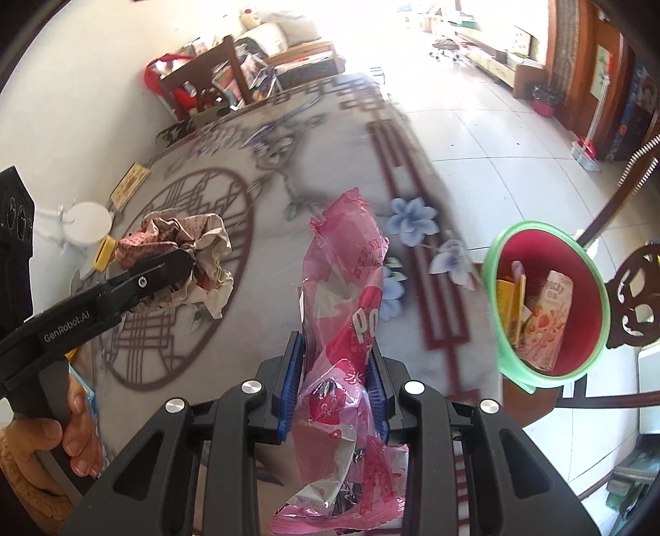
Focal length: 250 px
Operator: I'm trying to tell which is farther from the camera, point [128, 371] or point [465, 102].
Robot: Point [465, 102]
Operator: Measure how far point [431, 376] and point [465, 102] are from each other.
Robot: 218.8 cm
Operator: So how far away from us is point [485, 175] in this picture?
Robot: 113.9 cm
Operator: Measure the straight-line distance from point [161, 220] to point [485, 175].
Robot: 149.6 cm
